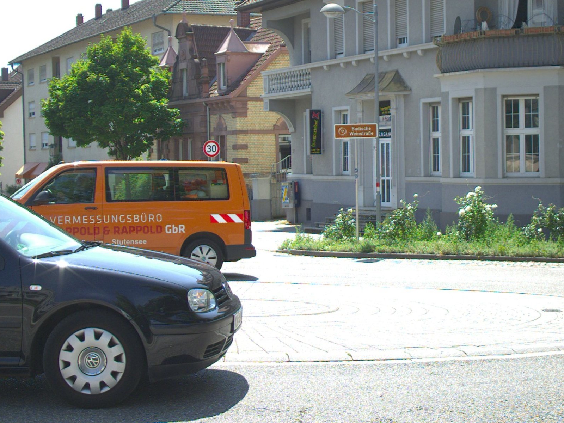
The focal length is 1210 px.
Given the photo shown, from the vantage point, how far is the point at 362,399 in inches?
313

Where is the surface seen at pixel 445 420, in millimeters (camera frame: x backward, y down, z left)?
(-7436, 1275, -1004)

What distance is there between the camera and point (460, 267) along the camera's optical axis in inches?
914

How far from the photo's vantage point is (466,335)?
11518 millimetres

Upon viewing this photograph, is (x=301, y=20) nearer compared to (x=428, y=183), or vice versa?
(x=428, y=183)

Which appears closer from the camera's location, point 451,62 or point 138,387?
point 138,387

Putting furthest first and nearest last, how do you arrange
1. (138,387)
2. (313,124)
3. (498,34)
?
(313,124) > (498,34) > (138,387)

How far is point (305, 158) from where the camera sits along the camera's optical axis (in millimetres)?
47089

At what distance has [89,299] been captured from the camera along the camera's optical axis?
7.45 meters

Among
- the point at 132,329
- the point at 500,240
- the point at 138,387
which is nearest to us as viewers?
the point at 132,329

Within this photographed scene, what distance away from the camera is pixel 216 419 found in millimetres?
7387

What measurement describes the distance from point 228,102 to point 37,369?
47.2 metres

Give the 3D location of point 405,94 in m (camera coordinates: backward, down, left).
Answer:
(-37.41, -3.58, -3.83)

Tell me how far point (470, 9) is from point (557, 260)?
12.7 metres

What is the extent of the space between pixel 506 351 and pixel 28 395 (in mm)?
4316

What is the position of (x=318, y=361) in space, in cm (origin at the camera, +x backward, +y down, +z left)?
(-928, 115, -28)

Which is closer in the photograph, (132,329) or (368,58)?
(132,329)

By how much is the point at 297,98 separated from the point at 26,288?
126 feet

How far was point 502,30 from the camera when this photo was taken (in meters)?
32.2

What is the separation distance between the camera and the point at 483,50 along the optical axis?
32866mm

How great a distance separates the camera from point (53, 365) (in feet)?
24.5

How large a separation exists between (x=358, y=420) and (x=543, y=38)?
26.1 metres

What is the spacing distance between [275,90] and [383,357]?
37.5m
